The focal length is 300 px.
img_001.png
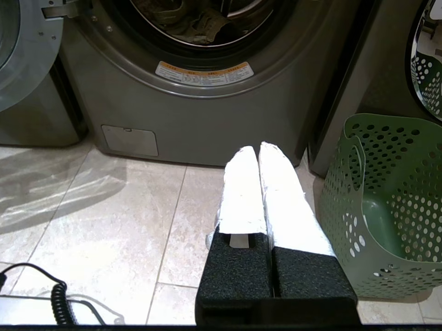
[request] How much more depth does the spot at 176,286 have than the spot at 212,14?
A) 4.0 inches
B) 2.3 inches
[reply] A
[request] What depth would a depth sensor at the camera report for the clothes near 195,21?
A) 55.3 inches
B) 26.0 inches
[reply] B
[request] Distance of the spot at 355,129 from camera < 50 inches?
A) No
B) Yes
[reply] B
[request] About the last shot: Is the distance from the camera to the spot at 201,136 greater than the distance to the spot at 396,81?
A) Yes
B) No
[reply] A
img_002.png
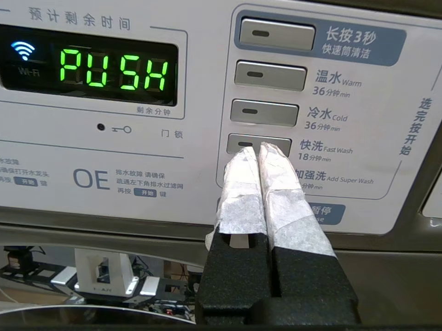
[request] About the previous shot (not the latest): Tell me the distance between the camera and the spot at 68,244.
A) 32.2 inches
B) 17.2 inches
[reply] A
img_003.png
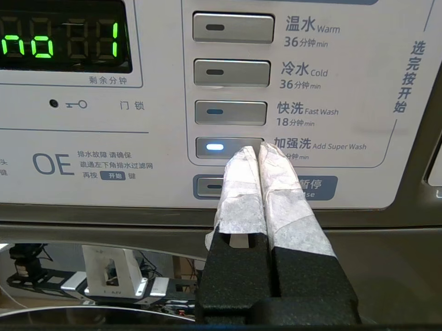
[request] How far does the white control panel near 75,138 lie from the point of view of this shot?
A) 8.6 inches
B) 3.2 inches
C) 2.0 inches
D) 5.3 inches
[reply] D
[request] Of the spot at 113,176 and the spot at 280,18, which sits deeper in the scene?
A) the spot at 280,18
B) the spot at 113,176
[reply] B
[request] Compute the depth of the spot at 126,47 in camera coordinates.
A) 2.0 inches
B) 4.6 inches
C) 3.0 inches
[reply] B
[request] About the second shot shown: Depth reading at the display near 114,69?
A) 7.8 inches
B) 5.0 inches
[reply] B
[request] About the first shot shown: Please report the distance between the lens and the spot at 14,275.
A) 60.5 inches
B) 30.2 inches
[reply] B
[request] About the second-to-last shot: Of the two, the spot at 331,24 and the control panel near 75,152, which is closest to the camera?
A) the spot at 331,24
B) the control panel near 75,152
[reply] A
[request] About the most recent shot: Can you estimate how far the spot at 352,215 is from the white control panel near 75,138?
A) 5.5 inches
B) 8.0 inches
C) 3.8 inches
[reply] A
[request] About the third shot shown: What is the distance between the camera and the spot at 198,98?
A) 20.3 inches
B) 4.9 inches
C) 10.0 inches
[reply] B
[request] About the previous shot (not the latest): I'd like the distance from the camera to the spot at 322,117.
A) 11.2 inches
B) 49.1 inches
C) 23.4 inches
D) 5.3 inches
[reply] D
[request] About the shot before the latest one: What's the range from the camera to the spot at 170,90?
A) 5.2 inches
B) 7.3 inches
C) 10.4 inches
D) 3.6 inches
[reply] A
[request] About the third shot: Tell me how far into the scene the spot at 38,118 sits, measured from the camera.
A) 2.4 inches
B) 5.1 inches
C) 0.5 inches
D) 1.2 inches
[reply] B
